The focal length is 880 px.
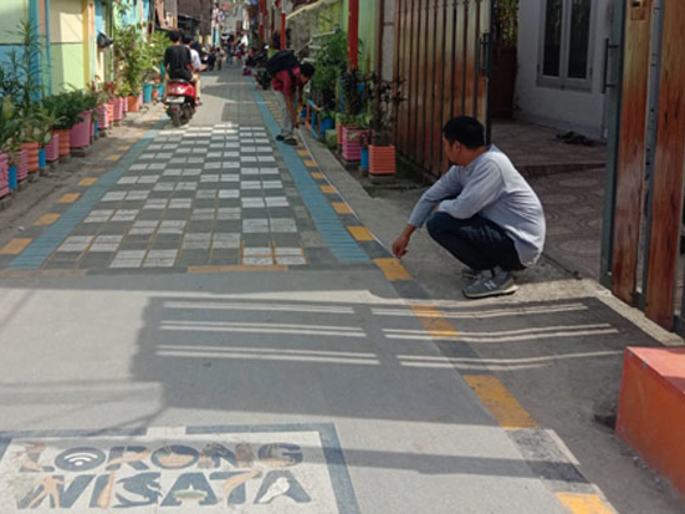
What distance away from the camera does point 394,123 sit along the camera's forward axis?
1235cm

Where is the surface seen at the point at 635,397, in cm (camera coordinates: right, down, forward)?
(125, 60, 377)

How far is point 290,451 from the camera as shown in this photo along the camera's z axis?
12.2 feet

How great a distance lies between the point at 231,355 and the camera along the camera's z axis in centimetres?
488

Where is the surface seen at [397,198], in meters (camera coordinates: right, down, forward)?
(0.61, -0.65, 9.83)

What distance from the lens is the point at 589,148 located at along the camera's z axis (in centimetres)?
1168

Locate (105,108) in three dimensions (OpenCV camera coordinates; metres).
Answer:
(-4.00, -2.49, 14.89)

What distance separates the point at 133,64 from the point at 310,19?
4.21 metres

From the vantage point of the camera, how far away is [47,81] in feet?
41.2

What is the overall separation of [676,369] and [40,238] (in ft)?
18.9

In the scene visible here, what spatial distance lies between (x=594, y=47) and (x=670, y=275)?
8616 millimetres

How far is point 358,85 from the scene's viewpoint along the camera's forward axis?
39.3ft

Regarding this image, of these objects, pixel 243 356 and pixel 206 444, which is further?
pixel 243 356

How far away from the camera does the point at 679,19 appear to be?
14.8 feet

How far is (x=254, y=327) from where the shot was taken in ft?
17.6

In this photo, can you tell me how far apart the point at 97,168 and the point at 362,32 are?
4.87m

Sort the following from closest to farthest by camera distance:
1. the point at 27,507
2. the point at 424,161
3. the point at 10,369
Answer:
the point at 27,507, the point at 10,369, the point at 424,161

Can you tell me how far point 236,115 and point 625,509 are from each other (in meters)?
16.9

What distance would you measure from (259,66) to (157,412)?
28561 millimetres

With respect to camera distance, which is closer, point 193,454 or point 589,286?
point 193,454

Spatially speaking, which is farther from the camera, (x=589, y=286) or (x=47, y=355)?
(x=589, y=286)

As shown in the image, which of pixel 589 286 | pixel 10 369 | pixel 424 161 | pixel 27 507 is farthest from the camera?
pixel 424 161

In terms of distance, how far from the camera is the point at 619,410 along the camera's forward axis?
3950mm
